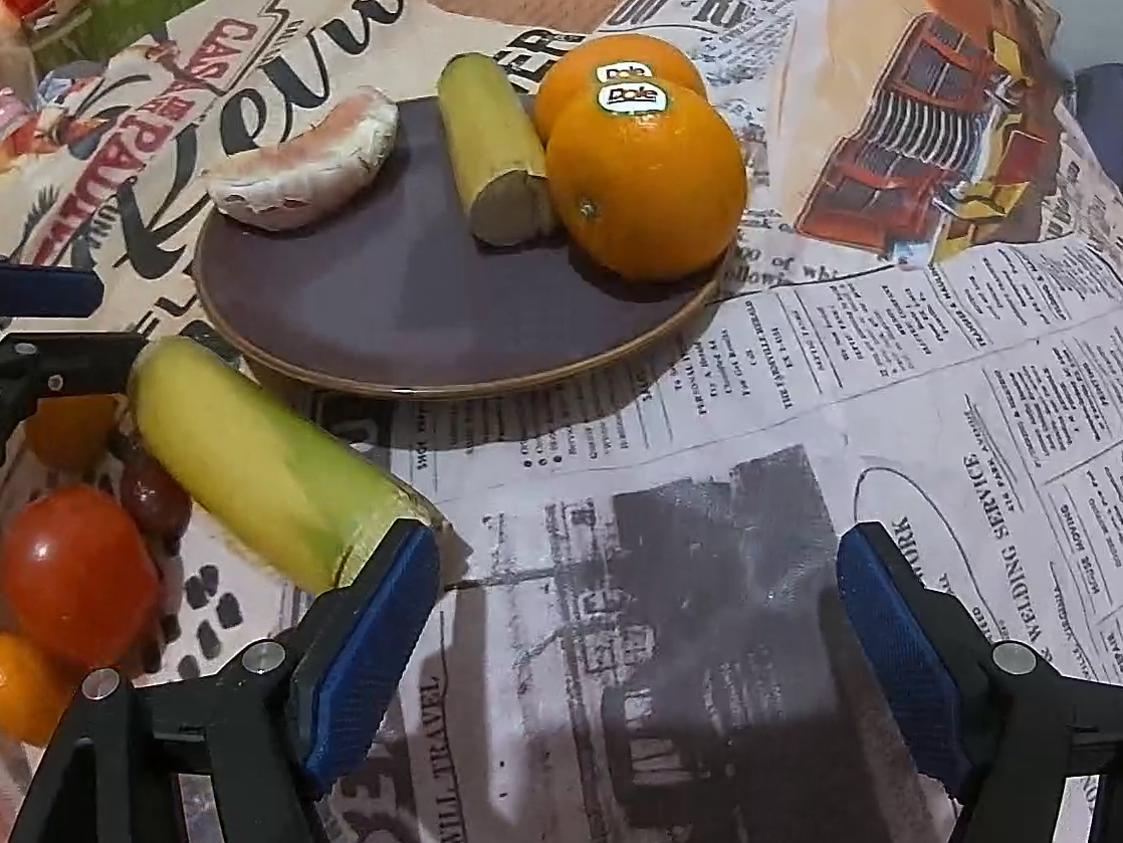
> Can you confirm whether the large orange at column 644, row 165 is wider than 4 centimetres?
Yes.
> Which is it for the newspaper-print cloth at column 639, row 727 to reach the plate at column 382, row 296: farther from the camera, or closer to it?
farther
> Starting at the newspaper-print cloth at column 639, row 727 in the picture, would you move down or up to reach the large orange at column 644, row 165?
up
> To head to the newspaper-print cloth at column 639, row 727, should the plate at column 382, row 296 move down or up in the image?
down
